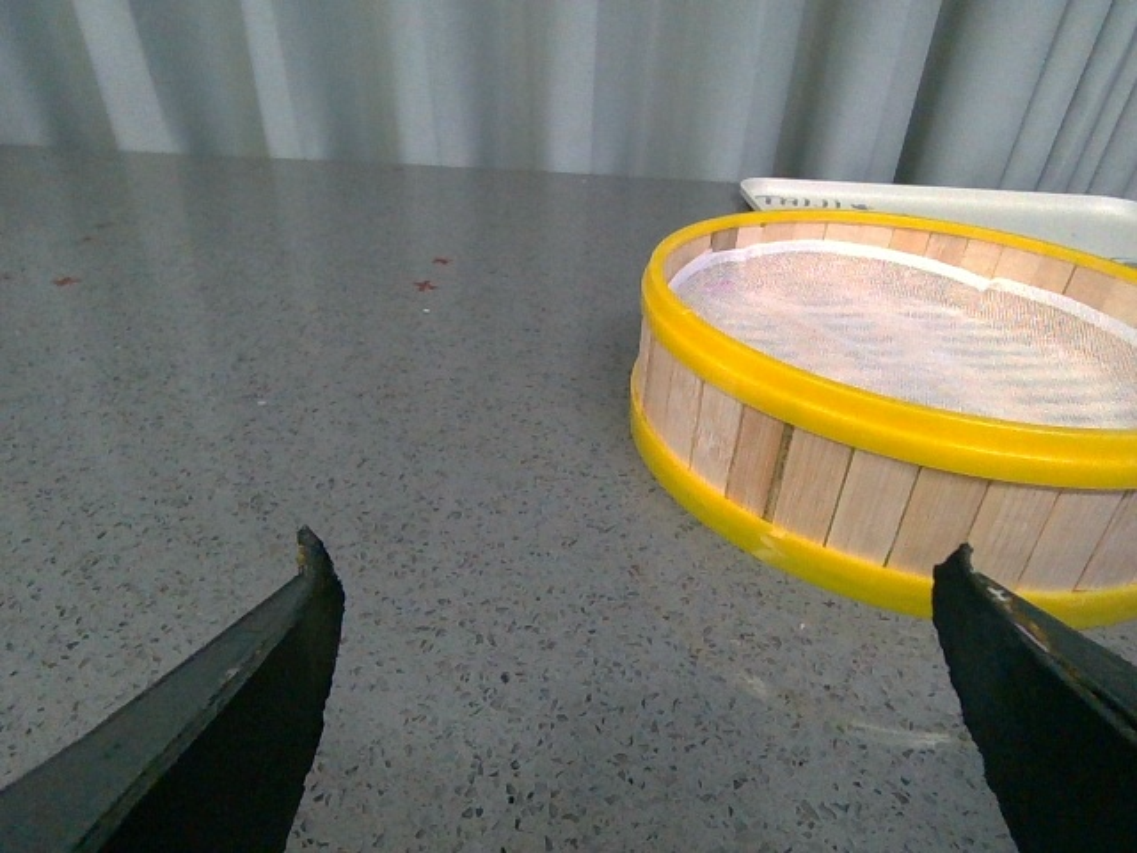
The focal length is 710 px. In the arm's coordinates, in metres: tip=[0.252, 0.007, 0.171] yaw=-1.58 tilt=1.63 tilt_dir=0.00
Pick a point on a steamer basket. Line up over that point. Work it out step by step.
Steamer basket: at (850, 487)
Spot straight below the gripper: below the picture
Offset right in the picture ≈ 0.073 m
Offset up in the picture ≈ 0.095 m
Picture right, in the arm's axes = (cos(yaw), sin(yaw)) = (cos(-1.58), sin(-1.58)) = (-0.009, -1.000)
Picture up, in the arm's axes = (-sin(yaw), cos(yaw)) = (1.000, -0.009)
Move = offset right * picture right + offset up * picture up = 0.073 * (-0.009, -1.000) + 0.095 * (1.000, -0.009) = (0.094, -0.074) m
Target = tip + move = (0.252, 0.007) + (0.094, -0.074) = (0.346, -0.067) m
Length of the move = sqrt(0.094^2 + (-0.074)^2) = 0.120 m
Lined up before the move (within 0.02 m)? 0.120 >= 0.02, so no
